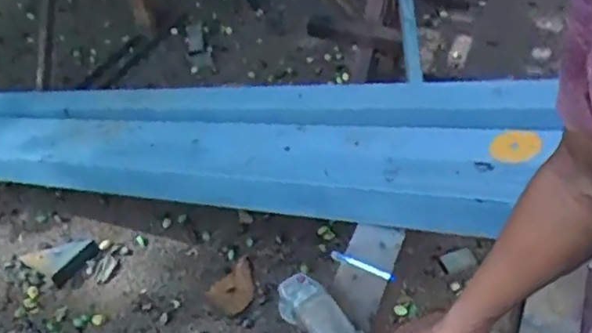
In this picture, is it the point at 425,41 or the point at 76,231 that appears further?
the point at 425,41

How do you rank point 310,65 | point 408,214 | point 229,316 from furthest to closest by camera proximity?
1. point 310,65
2. point 229,316
3. point 408,214

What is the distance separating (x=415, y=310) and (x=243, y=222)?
580 millimetres

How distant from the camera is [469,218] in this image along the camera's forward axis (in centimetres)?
108.7

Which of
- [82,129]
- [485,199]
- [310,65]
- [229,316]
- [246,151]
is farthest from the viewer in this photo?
[310,65]

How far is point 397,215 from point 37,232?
50.10 inches

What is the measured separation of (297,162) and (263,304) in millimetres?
559

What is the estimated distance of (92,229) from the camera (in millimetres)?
1924

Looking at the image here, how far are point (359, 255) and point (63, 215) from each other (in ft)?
4.017

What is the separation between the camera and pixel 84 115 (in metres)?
1.905

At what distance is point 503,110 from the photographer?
1.206 m

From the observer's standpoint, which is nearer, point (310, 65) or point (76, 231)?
point (76, 231)

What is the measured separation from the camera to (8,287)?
178.9 centimetres

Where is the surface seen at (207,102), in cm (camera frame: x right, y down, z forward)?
(-23.5, -17.1, 161.8)

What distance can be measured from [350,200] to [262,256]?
0.621 meters

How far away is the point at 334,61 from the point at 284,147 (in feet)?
4.572

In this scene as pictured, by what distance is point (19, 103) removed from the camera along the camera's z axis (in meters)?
2.123

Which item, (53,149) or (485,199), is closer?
(485,199)

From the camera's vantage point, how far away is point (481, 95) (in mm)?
1272

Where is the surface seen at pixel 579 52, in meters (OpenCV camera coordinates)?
(0.164, -0.066, 0.346)

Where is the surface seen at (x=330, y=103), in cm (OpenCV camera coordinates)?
(7.9, -14.3, 136.2)

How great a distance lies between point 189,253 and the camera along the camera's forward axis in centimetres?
177.7

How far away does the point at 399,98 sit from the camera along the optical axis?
133.2cm
